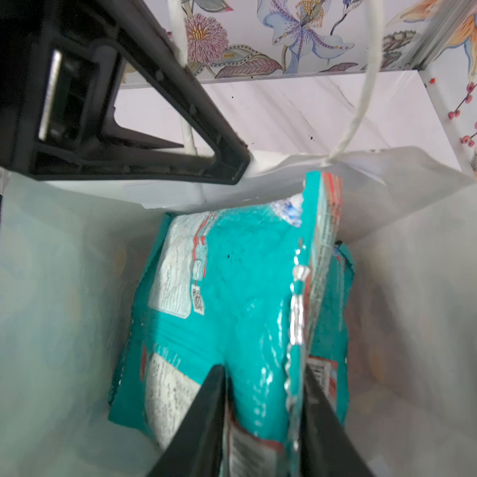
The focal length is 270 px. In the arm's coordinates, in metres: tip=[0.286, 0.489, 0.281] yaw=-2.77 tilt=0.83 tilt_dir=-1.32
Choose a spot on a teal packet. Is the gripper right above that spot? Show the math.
Teal packet: at (249, 289)
Spot straight below the gripper: (254, 377)
Error right in the image ≈ -0.003 m
Error up in the image ≈ 0.027 m
Image right, in the arm's axes = (cos(yaw), sin(yaw)) = (cos(-2.77), sin(-2.77)) = (-0.932, -0.363)
Image up, in the arm's axes = (-sin(yaw), cos(yaw)) = (0.363, -0.932)
Move = error right * image right + error up * image up = -0.003 * (-0.932, -0.363) + 0.027 * (0.363, -0.932) = (0.013, -0.024) m
Goal = tip + move = (0.286, 0.489) + (0.013, -0.024) = (0.299, 0.465) m
Distance to move = sqrt(0.013^2 + (-0.024)^2) = 0.027 m
Lined up (within 0.02 m)? 0.027 >= 0.02, so no
